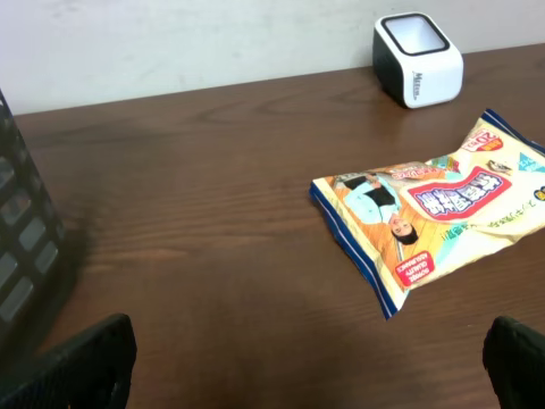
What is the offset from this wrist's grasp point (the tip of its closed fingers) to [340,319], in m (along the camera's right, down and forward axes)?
(0.040, 0.048, 0.163)

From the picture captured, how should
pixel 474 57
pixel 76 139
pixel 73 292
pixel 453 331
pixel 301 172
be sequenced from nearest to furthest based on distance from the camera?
1. pixel 453 331
2. pixel 73 292
3. pixel 301 172
4. pixel 76 139
5. pixel 474 57

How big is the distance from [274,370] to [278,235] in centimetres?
12.0

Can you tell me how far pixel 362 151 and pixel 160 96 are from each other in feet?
1.118

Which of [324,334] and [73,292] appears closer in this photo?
[324,334]

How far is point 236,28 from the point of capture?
54.0 centimetres

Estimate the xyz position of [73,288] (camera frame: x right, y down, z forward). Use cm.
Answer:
(-16.1, 6.8, 31.3)

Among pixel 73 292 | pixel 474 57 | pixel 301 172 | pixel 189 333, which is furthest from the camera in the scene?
pixel 474 57

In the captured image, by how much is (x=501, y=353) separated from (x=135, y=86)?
59.7 cm

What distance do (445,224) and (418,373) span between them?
11.6 cm

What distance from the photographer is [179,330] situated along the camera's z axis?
270mm

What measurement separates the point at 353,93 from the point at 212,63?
21.8 cm

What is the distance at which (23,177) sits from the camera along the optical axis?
25.9cm

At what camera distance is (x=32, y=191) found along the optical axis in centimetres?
26.7

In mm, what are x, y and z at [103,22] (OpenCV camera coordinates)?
(-226, -246, 516)

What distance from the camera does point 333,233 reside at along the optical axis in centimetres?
32.0

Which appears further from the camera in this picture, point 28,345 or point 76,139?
point 76,139

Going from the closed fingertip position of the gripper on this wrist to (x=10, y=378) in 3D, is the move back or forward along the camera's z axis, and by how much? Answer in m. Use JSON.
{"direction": "back", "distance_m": 0.028}

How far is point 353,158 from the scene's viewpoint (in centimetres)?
40.3

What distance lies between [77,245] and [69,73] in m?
0.323

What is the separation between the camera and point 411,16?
48.1 centimetres

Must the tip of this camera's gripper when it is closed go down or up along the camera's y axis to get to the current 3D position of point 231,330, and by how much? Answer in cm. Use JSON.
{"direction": "down", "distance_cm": 5.5}

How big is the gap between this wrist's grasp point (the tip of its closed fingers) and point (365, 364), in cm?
16.2

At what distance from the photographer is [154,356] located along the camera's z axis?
0.845ft

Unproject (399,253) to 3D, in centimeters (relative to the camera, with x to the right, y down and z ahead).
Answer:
(9.8, 3.8, 27.6)

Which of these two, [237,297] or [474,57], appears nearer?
[237,297]

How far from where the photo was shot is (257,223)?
0.344m
